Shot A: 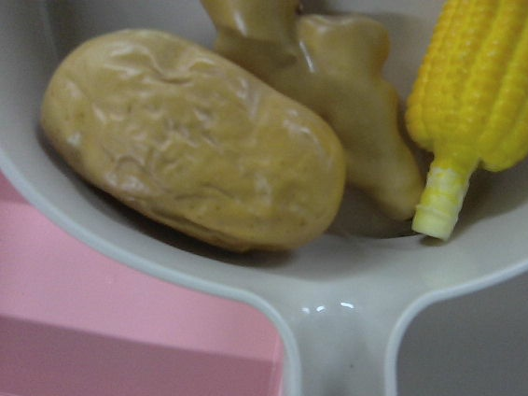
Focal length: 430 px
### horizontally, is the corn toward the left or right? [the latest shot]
right

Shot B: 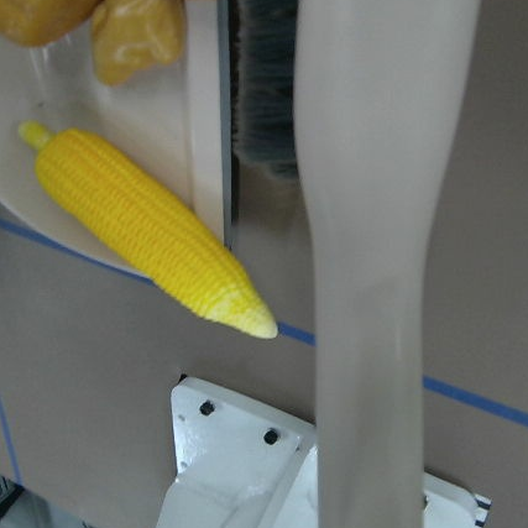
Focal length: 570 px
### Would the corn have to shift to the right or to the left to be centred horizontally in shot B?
right

